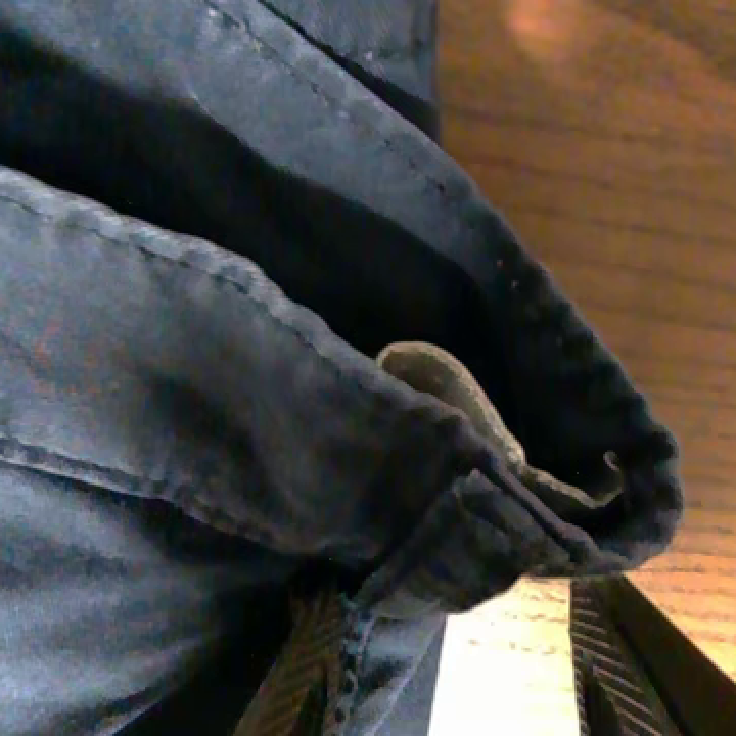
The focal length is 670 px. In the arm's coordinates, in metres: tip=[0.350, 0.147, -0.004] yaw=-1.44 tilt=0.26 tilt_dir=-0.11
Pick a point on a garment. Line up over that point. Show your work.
Garment: pixel (144, 213)
Going straight down, the gripper lands at: (448, 608)
Gap right in the image ≈ -0.040 m
Gap up in the image ≈ 0.055 m
Image right, in the arm's axes = (cos(yaw), sin(yaw)) = (cos(-1.44), sin(-1.44)) = (0.130, -0.991)
Image up, in the arm's axes = (-sin(yaw), cos(yaw)) = (0.991, 0.130)
Move = gap right * image right + gap up * image up = -0.040 * (0.130, -0.991) + 0.055 * (0.991, 0.130) = (0.049, 0.047) m
Target = tip + move = (0.350, 0.147) + (0.049, 0.047) = (0.399, 0.194) m
Length of the move = sqrt(0.049^2 + 0.047^2) = 0.068 m
Lined up already (within 0.02 m)? 0.068 >= 0.02, so no
